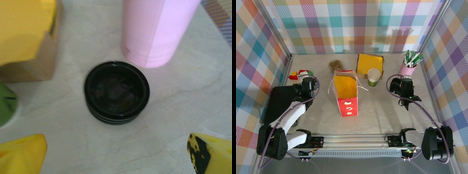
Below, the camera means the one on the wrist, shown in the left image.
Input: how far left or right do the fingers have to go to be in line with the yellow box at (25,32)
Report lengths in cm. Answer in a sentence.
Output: The lateral move that lines the hand up with the yellow box at (25,32) is 16.5 cm left.
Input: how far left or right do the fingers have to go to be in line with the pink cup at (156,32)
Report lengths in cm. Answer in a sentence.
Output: The lateral move that lines the hand up with the pink cup at (156,32) is 5.5 cm right.
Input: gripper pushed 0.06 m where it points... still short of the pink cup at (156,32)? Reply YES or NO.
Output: YES.
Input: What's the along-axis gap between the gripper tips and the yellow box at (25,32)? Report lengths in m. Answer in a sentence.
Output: Only counting the approach direction, the yellow box at (25,32) is forward of the fingertip plane by 0.207 m.
